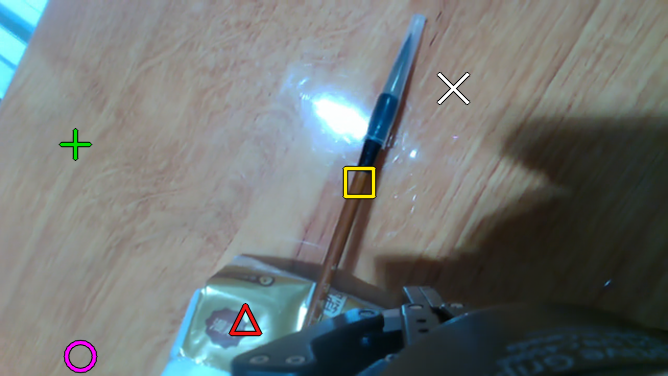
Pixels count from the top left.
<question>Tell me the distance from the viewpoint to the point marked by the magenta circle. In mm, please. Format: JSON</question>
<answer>{"value_mm": 302}</answer>
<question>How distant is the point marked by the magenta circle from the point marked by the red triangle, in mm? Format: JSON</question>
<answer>{"value_mm": 149}</answer>
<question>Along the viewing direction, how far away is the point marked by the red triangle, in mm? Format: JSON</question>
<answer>{"value_mm": 226}</answer>
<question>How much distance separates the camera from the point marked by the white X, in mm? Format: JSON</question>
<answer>{"value_mm": 246}</answer>
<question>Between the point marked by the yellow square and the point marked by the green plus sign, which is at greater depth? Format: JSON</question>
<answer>{"value": "point marked by the green plus sign"}</answer>
